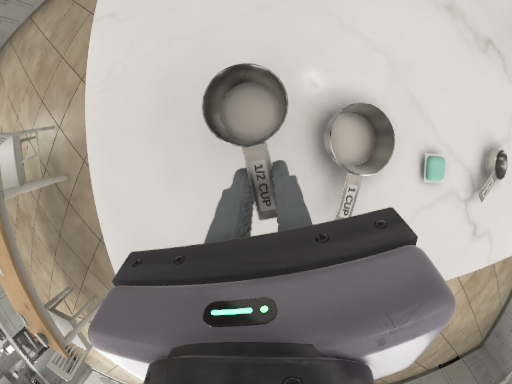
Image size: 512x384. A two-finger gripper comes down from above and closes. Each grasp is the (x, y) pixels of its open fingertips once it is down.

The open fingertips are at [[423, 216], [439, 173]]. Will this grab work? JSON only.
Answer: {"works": false, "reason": "finger_hits_object"}

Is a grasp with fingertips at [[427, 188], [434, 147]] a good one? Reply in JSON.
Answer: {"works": true}

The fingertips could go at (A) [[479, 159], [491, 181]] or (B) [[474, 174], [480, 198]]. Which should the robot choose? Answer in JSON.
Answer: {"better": "B", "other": "blocked"}

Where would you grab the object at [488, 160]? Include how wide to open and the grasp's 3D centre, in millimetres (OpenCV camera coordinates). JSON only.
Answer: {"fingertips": [[473, 178], [478, 200]], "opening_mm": 50, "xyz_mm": [394, -4, 252]}

